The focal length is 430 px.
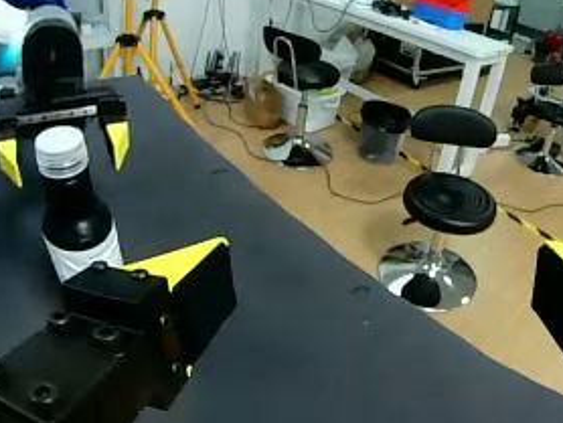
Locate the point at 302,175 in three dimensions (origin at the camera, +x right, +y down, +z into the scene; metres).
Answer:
(0.101, -0.173, 2.021)

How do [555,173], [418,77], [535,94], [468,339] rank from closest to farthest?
[468,339] → [555,173] → [535,94] → [418,77]

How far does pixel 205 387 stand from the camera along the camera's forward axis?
35.5cm

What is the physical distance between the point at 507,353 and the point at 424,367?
105.4 cm

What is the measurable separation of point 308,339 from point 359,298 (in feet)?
0.254

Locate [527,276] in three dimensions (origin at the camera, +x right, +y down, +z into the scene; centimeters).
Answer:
(93.5, 30.2, 147.7)

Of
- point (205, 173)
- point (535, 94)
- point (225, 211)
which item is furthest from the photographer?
point (535, 94)

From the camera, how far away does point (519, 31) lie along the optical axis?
4357 millimetres

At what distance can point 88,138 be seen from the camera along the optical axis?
2.201 feet

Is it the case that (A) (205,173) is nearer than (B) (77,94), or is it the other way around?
(B) (77,94)

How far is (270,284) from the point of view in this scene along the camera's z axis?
45.9cm

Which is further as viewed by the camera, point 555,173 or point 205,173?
point 555,173

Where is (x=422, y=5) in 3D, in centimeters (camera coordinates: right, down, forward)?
(65.7, -98.4, 178.8)

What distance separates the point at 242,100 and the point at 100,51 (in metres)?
0.974

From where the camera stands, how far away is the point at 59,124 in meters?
0.373

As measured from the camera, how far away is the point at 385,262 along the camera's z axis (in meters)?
1.546

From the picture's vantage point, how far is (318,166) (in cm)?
207.4

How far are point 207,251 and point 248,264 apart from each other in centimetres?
38.0

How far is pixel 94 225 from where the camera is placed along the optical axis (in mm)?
314

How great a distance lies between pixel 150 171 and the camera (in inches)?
24.21

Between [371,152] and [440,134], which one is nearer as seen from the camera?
[440,134]

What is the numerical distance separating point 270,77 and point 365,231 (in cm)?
109.3

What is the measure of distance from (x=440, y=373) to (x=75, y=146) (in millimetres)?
358
